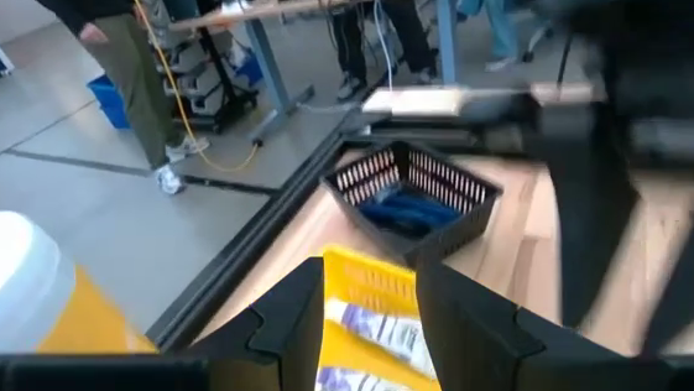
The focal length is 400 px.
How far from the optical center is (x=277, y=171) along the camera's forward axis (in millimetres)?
2245

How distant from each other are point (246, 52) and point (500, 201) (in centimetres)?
309.3

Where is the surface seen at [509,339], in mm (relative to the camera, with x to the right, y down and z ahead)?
(25, 23, 62)

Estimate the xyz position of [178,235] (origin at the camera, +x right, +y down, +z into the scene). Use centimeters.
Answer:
(-84.8, 20.3, 198.4)

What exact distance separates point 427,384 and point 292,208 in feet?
0.844

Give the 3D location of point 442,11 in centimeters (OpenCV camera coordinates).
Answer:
(44.9, -86.9, 193.1)

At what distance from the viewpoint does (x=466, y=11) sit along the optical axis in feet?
7.639

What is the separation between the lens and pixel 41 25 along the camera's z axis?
5.267m

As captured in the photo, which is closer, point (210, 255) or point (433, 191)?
point (433, 191)

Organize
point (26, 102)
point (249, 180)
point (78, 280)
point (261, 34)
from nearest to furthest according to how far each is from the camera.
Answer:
point (78, 280) < point (249, 180) < point (261, 34) < point (26, 102)

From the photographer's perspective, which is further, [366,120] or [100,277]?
[100,277]

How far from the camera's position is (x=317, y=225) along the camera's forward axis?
0.453 m

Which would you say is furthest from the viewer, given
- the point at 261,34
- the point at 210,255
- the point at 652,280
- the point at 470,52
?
the point at 470,52

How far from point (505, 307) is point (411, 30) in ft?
8.335

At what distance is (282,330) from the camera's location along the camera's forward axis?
66 millimetres

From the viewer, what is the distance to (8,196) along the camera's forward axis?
9.407ft

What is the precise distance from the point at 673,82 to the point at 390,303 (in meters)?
0.233

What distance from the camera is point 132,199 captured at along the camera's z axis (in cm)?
239.0

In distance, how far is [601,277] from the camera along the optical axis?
0.151 metres

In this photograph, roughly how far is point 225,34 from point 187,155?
0.892 m

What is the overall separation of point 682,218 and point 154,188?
256.9cm

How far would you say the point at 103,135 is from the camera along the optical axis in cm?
338.4

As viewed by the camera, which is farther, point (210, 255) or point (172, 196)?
point (172, 196)
